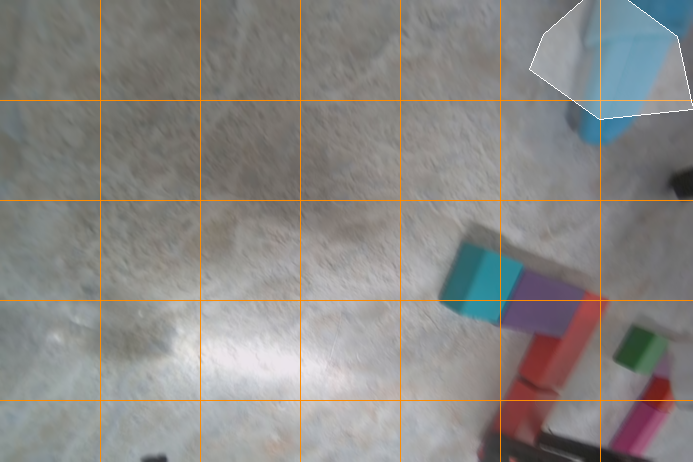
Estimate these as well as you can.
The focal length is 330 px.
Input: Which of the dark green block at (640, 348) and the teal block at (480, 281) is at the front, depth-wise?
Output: teal block
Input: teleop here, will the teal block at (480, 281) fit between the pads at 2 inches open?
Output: Yes
